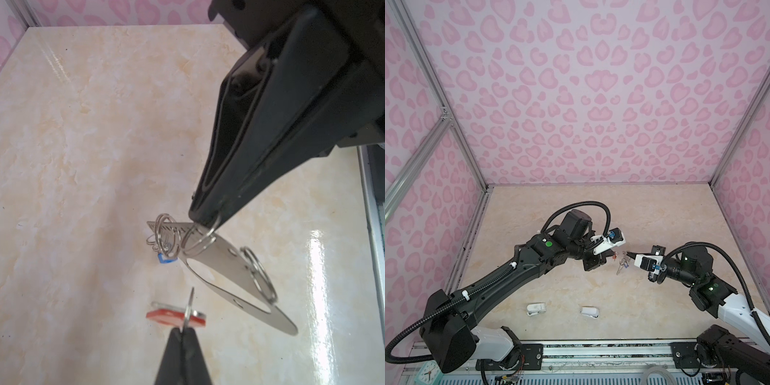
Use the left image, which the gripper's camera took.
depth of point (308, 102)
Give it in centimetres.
Roughly 9.1 cm
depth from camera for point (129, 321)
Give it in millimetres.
Roughly 293 mm
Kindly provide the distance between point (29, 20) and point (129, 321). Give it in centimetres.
Roughly 72.1 cm
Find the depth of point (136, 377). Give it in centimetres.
Roughly 26.8 cm
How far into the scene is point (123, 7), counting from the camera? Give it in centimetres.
Roughly 59.0 cm
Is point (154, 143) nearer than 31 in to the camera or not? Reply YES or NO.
YES
